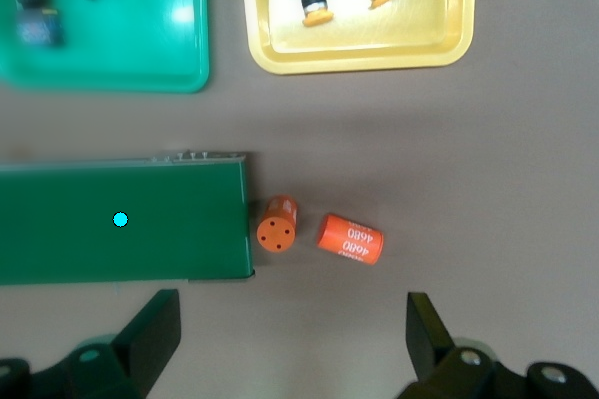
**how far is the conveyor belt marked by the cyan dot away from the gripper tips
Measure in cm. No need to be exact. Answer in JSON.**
{"estimate_cm": 38}

